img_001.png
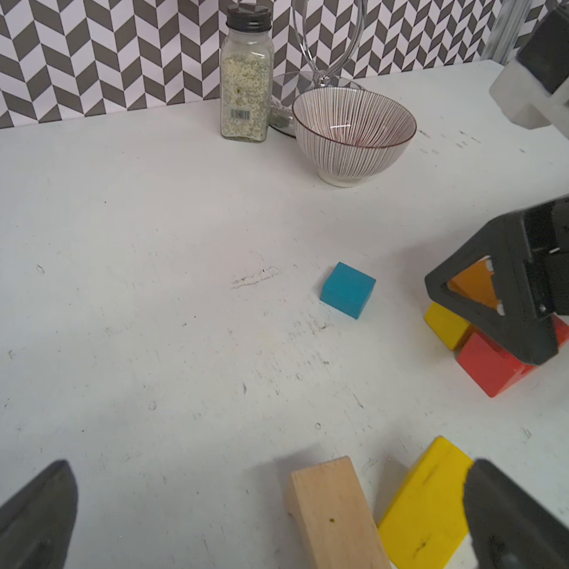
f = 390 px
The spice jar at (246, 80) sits 38.3 cm from the camera.
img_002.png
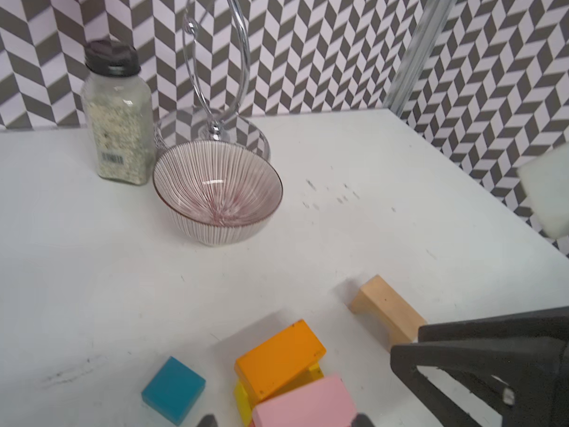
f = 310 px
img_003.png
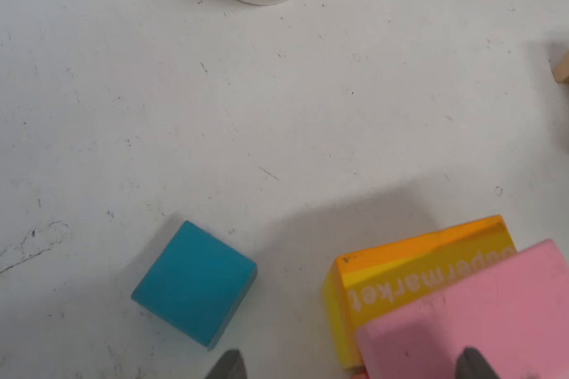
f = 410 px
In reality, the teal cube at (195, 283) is 3.2 cm wide.
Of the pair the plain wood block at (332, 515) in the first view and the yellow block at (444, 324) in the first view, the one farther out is the yellow block.
